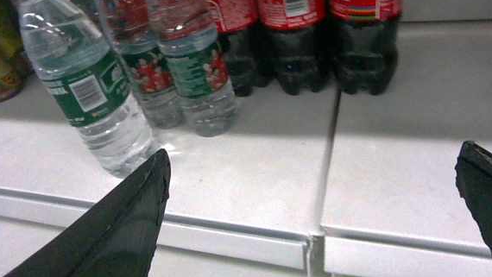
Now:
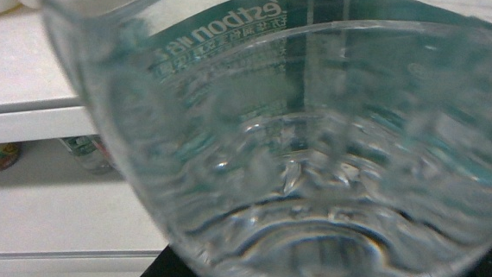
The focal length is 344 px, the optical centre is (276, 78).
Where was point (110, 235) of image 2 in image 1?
[67, 177]
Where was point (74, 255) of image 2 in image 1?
[20, 196]
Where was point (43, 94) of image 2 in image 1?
out of view
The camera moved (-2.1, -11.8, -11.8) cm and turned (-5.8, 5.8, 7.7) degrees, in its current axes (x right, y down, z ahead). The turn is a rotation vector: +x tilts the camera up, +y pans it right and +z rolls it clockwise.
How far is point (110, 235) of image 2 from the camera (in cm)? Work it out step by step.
Match in image 1: (67, 177)
Lens distortion: small
Without the rotation = (67, 177) rotated by (5.8, -5.8, -7.7) degrees = (37, 176)
Parallax in x = 37 - 110 = -73 px
Pixels from centre = 37 - 276 = -239 px
Depth = (focal length · move right - pixels from centre · move ahead) / parallax = (344 · (-2.1) - (-239) · (-11.8)) / (-73) = (-722.4 - 2820.2) / (-73) = -3542.6 / (-73) = 48.5 cm
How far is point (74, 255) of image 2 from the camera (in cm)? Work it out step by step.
Match in image 1: (20, 196)
Lens distortion: small
Without the rotation = (20, 196) rotated by (5.8, -5.8, -7.7) degrees = (-11, 203)
Parallax in x = -11 - 74 = -85 px
Pixels from centre = -11 - 276 = -287 px
Depth = (focal length · move right - pixels from centre · move ahead) / parallax = (344 · (-2.1) - (-287) · (-11.8)) / (-85) = (-722.4 - 3386.6) / (-85) = -4109 / (-85) = 48.3 cm
